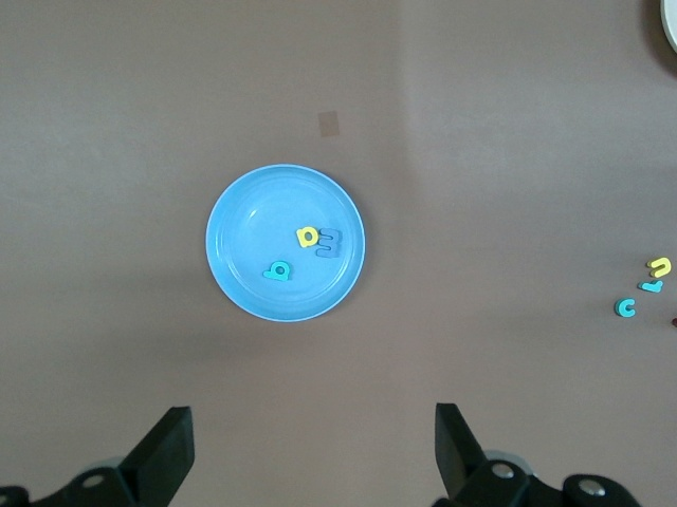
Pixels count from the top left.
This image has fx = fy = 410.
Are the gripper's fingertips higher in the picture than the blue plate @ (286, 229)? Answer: no
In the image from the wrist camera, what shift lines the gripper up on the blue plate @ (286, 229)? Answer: 6.2 cm left, 6.7 cm up
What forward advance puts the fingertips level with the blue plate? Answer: 37.1 cm
